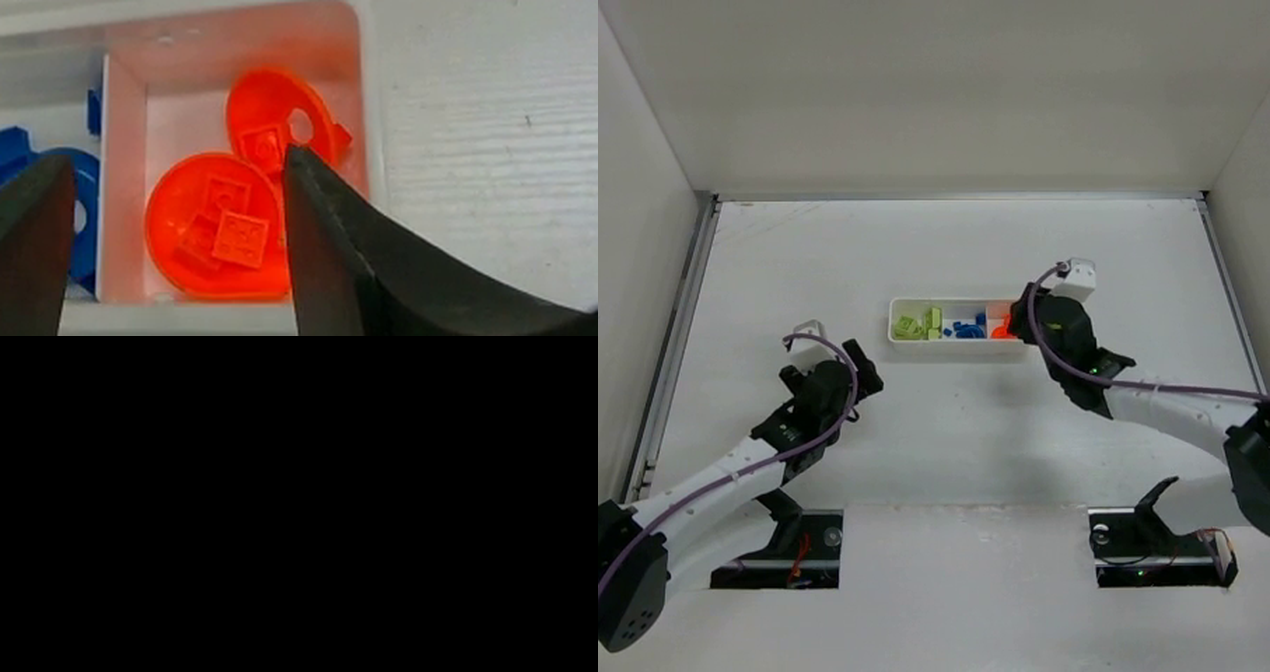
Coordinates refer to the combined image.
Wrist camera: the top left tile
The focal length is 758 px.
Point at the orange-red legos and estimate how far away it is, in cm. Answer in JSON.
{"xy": [229, 224], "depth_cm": 24.7}
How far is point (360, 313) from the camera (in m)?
0.076
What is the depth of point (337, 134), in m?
0.244
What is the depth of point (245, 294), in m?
0.239
